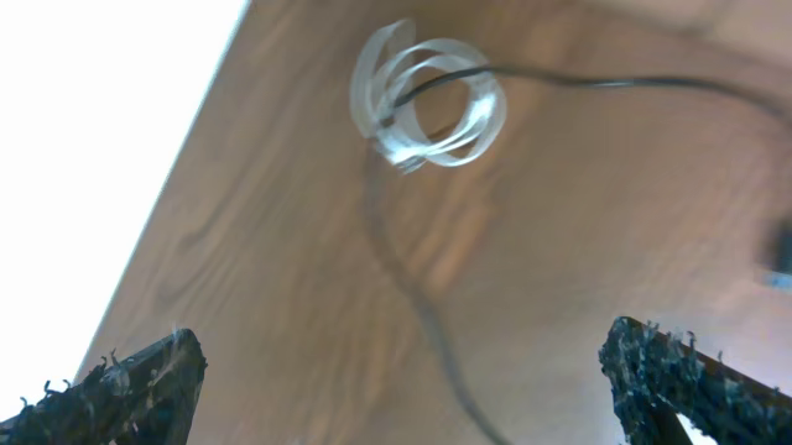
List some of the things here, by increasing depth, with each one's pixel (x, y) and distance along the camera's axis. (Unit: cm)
1. black cable: [380, 241], 37.1 cm
2. coiled white cable: [387, 63], 37.7 cm

